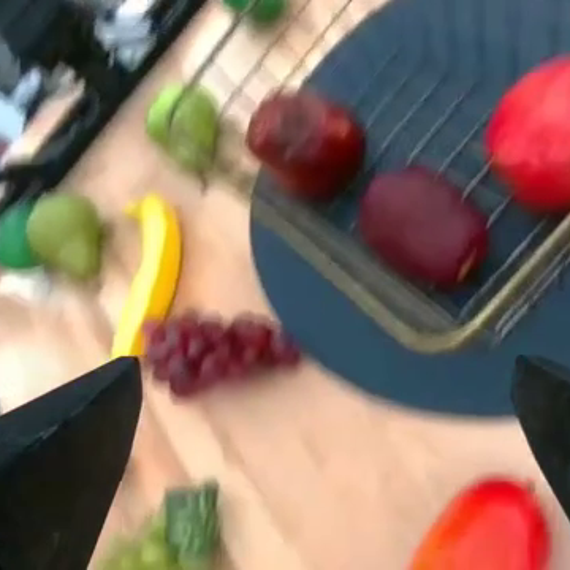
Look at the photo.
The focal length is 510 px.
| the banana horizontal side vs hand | left |
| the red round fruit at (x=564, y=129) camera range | 272 millimetres |
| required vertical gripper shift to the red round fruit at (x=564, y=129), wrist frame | 40 millimetres up |
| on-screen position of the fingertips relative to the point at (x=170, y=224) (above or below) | below |
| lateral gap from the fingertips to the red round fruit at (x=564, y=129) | 144 millimetres right |
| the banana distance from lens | 472 millimetres |
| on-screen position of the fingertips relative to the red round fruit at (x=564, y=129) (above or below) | below |
